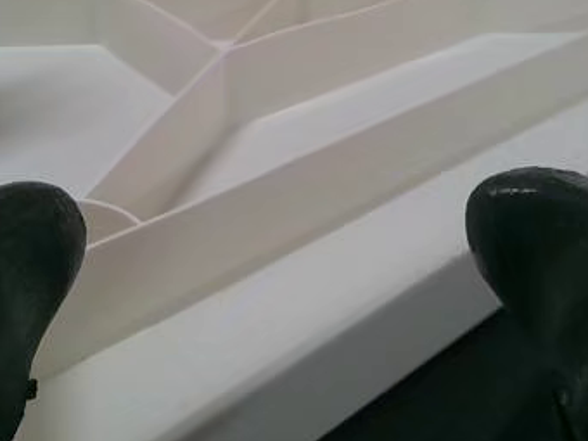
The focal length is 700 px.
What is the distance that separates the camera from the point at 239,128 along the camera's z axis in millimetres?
236

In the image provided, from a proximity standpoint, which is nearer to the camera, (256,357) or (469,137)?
(256,357)

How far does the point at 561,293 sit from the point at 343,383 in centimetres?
7.5

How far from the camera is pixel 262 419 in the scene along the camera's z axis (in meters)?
0.138

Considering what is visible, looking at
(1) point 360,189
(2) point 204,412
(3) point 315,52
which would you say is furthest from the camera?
(3) point 315,52

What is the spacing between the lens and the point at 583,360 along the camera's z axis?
3.18 inches

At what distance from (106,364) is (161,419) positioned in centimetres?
1.7

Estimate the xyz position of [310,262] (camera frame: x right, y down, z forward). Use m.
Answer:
(0.003, 0.009, 0.162)

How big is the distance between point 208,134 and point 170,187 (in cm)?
3.0

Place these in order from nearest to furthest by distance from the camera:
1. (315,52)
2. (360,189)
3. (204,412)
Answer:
(204,412) → (360,189) → (315,52)

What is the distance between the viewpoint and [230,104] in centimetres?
23.2

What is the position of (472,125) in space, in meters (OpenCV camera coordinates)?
(0.048, -0.026, 0.193)

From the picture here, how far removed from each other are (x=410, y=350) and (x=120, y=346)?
0.216ft

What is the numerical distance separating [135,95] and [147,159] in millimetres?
77

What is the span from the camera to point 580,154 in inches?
7.72

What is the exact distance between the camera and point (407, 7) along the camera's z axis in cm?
29.5

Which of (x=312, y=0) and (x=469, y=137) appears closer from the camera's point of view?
(x=469, y=137)

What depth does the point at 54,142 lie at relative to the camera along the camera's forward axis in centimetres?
23.1

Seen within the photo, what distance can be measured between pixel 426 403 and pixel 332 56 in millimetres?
144

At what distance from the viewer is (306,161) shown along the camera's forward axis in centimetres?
16.1

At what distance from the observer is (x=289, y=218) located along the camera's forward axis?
161mm

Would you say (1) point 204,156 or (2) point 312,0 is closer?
(1) point 204,156

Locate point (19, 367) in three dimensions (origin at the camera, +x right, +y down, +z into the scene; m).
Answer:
(-0.031, 0.016, 0.078)
